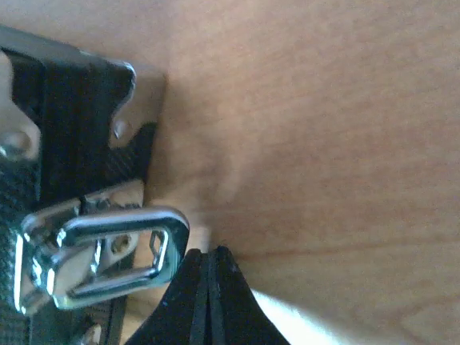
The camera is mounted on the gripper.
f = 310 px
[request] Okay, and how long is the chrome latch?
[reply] 3.9 centimeters
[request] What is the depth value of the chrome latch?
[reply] 7.0 centimeters
